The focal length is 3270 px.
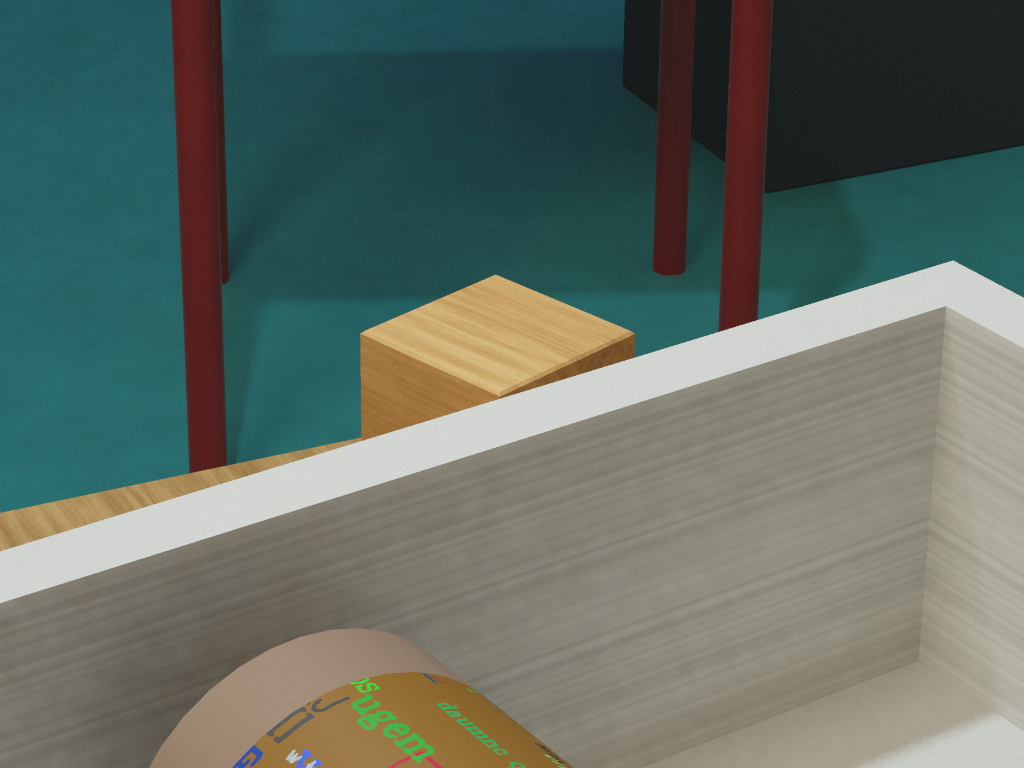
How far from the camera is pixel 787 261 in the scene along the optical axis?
2747 millimetres

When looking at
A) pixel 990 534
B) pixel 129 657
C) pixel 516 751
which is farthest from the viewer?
pixel 990 534

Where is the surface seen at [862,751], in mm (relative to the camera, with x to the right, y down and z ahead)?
(61, 64, 572)

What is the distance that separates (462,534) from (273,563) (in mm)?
35

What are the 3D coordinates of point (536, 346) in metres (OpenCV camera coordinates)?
(0.005, -0.007, 0.634)

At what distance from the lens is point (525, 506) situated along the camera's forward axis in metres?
0.527

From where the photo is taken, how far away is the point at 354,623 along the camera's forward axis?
1.690 ft

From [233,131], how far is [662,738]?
2454mm

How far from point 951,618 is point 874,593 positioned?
0.015 m

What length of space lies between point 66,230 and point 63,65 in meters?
0.386

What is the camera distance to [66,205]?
283.6 cm

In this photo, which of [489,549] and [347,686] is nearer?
[347,686]

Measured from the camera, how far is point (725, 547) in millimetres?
557

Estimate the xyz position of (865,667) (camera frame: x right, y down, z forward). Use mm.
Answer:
(64, 51, 591)

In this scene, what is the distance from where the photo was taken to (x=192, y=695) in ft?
1.646

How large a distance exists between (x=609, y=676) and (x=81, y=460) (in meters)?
1.898

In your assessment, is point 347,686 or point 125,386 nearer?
point 347,686

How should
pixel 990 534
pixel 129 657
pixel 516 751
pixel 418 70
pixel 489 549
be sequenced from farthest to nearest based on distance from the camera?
pixel 418 70 > pixel 990 534 > pixel 489 549 > pixel 129 657 > pixel 516 751

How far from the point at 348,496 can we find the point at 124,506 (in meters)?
0.158

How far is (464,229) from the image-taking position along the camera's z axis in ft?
9.183

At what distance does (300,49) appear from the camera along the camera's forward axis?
3173 mm

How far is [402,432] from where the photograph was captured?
52.2cm
